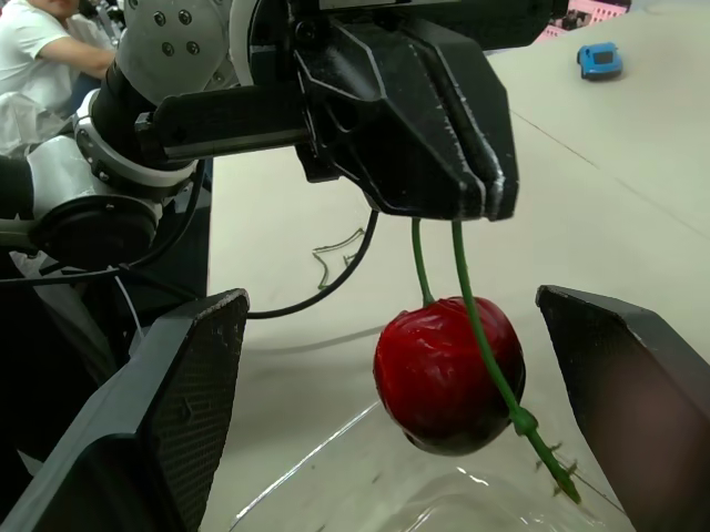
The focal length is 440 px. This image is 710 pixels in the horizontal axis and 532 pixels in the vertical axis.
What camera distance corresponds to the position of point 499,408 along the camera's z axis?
0.269 feet

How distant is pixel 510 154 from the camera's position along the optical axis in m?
0.060

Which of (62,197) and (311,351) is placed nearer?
(62,197)

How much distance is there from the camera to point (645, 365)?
66 mm

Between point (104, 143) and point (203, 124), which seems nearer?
point (203, 124)

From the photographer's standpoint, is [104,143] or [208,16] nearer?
[208,16]

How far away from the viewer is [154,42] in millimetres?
185

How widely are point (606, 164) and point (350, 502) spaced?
36.9cm

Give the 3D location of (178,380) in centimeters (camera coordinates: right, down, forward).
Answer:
(-2.6, 1.6, 6.4)

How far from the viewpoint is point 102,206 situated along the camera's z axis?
0.245 metres

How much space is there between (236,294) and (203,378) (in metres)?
0.026

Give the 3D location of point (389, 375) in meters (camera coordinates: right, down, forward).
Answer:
(0.007, 0.021, 0.087)

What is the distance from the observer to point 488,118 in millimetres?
62

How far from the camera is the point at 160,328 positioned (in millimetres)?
72

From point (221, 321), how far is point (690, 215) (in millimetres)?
381

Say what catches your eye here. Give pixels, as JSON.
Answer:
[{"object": "green stem", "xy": [421, 261]}]

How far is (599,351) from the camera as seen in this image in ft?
0.252

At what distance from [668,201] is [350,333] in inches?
10.99
